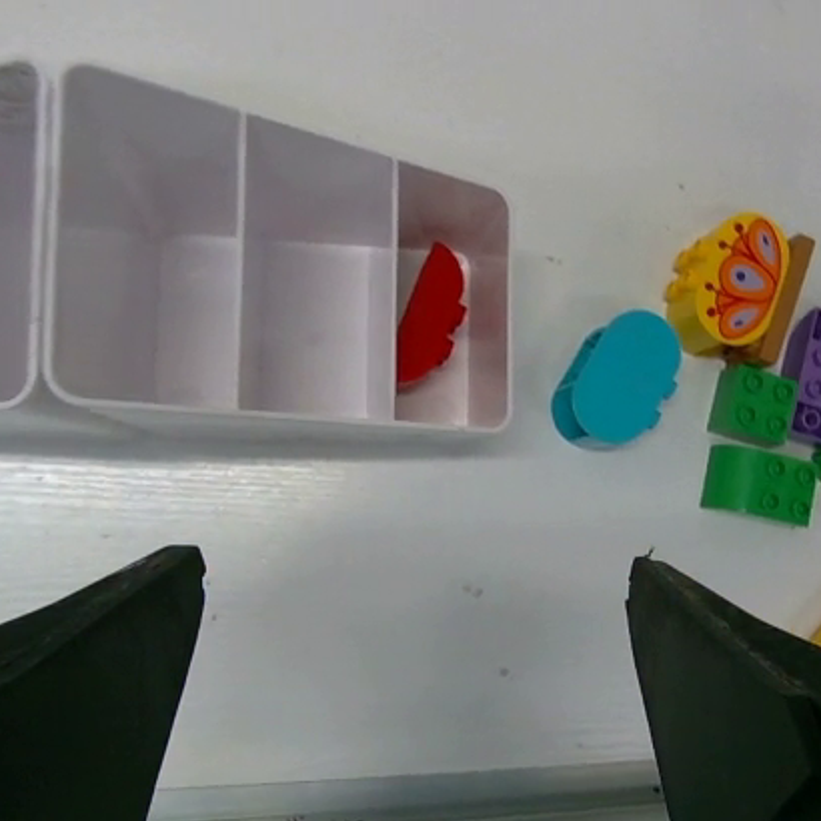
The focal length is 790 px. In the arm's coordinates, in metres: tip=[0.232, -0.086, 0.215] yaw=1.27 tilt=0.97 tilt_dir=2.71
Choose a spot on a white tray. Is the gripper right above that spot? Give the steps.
White tray: at (283, 421)
Spot straight below the gripper: (343, 552)
Error right in the image: about -0.026 m
Error up in the image: about 0.044 m
Image right, in the arm's axes = (cos(yaw), sin(yaw)) = (cos(1.27), sin(1.27)) = (0.296, 0.955)
Image up, in the arm's axes = (-sin(yaw), cos(yaw)) = (-0.955, 0.296)
Move = error right * image right + error up * image up = -0.026 * (0.296, 0.955) + 0.044 * (-0.955, 0.296) = (-0.050, -0.012) m
Target = tip + move = (0.232, -0.086) + (-0.050, -0.012) = (0.182, -0.098) m
Length of the move = sqrt((-0.050)^2 + (-0.012)^2) = 0.051 m
Lined up (within 0.02 m)? 0.051 >= 0.02, so no
